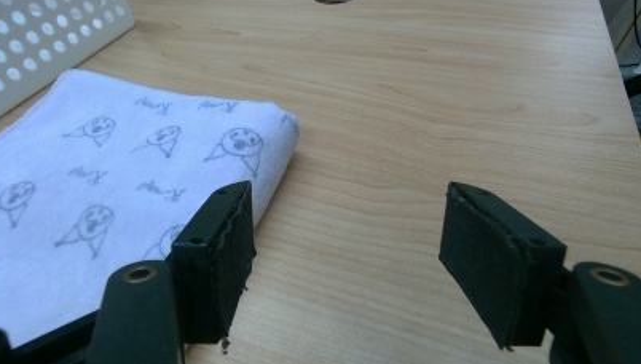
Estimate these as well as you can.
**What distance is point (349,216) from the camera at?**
0.184 m.

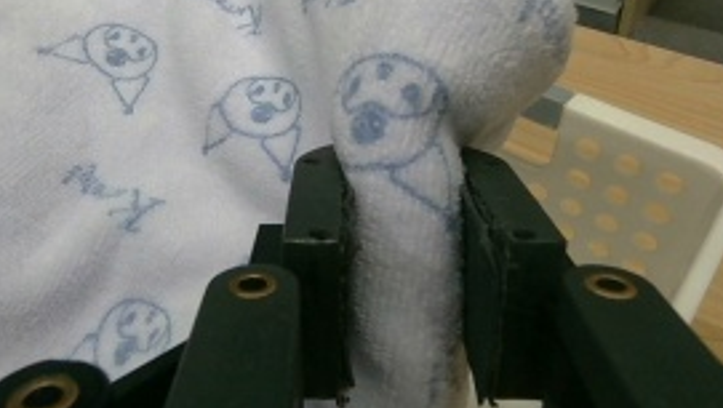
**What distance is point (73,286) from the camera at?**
0.099 m.

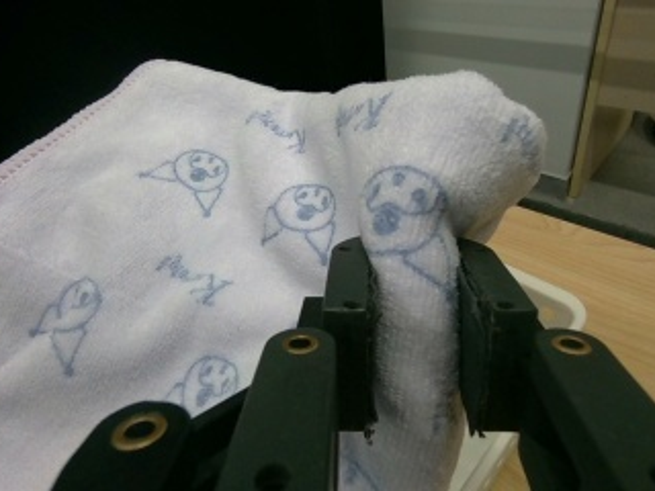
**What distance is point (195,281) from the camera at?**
0.116 m.

